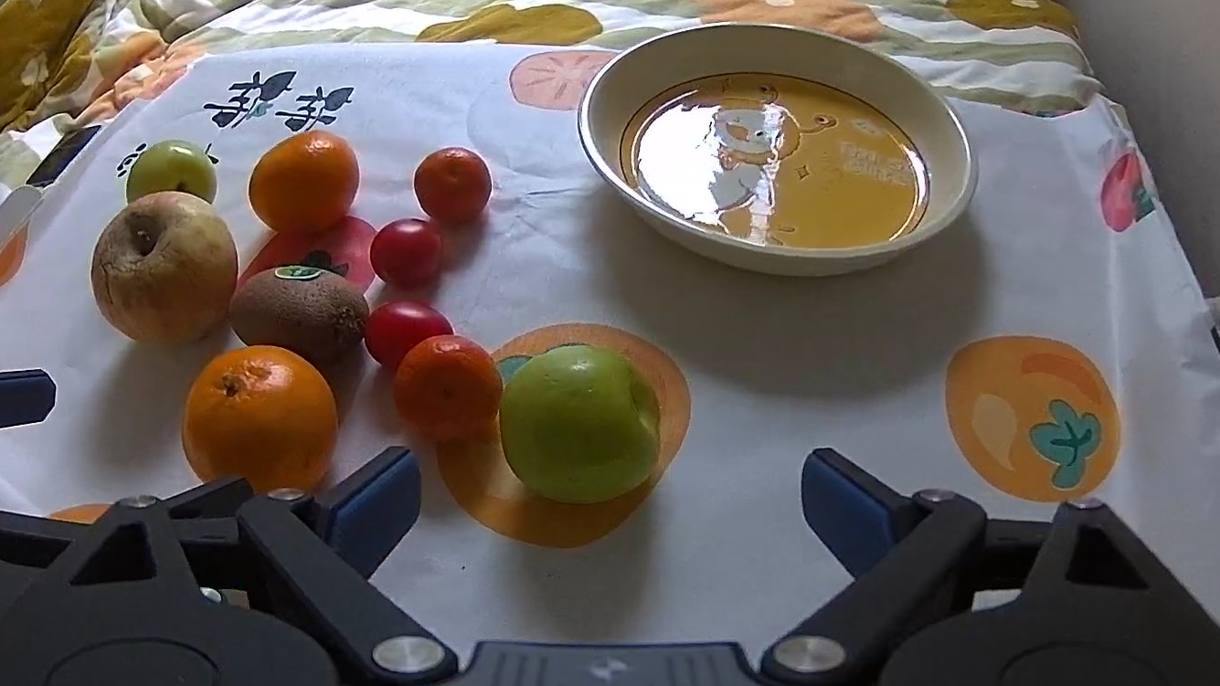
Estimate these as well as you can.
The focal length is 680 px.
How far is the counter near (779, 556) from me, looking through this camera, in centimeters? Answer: It's about 21.5 cm away.
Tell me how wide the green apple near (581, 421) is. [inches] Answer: 2.0 in or so.
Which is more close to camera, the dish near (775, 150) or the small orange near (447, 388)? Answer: The small orange is nearer.
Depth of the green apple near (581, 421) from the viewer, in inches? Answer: About 8.0 in from the camera.
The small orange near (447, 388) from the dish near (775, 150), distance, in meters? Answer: It's about 0.213 m.
